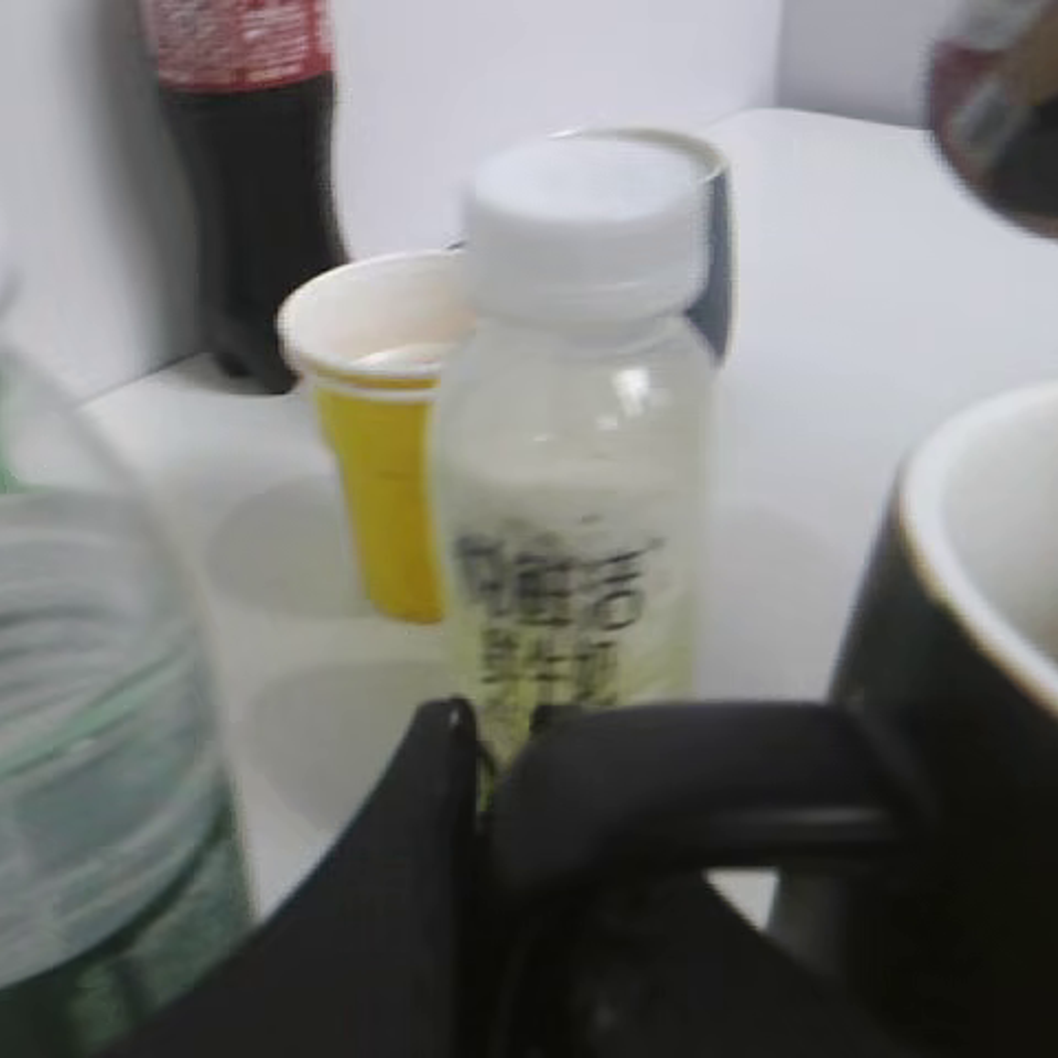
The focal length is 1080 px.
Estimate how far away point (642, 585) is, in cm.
18.7
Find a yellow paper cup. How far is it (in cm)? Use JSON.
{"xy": [378, 430], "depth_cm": 26.4}
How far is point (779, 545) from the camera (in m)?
0.324
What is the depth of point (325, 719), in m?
0.271
